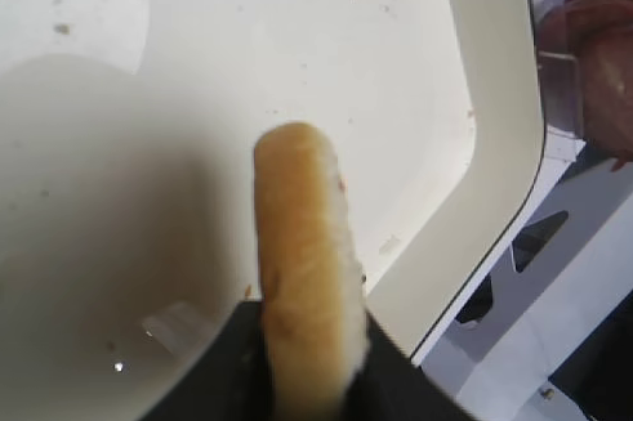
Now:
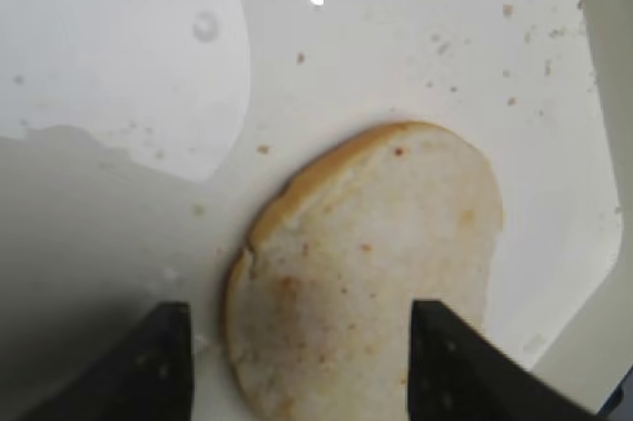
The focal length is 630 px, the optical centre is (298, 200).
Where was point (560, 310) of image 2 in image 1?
[415, 213]
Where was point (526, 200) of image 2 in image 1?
[376, 100]
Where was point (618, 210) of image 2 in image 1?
[470, 114]
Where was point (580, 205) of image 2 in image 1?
[433, 108]
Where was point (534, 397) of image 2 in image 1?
on the gripper
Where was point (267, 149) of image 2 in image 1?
[70, 30]
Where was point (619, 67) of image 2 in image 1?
out of view
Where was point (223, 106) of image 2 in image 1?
out of view
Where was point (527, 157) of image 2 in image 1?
[375, 56]
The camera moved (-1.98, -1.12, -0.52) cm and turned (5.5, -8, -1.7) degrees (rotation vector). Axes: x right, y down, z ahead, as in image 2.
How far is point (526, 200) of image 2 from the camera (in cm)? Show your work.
In image 1: (376, 100)
Lens distortion: small
Without the rotation = (376, 100) rotated by (-5.5, 8, 1.7) degrees = (468, 163)
Shift in x = 468 - 526 = -58 px
Pixels from centre = 468 - 298 = 170 px
Depth = (focal length · move right - pixels from centre · move ahead) / shift = (630 · (-1.98) - 170 · (-0.52)) / (-58) = (-1247.4 - (-88.4)) / (-58) = -1159 / (-58) = 20.0 cm
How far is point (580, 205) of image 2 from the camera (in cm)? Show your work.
In image 1: (433, 108)
Lens distortion: small
Without the rotation = (433, 108) rotated by (-5.5, 8, 1.7) degrees = (529, 172)
Shift in x = 529 - 580 = -51 px
Pixels from centre = 529 - 298 = 231 px
Depth = (focal length · move right - pixels from centre · move ahead) / shift = (630 · (-1.98) - 231 · (-0.52)) / (-51) = (-1247.4 - (-120.12)) / (-51) = -1127.28 / (-51) = 22.1 cm
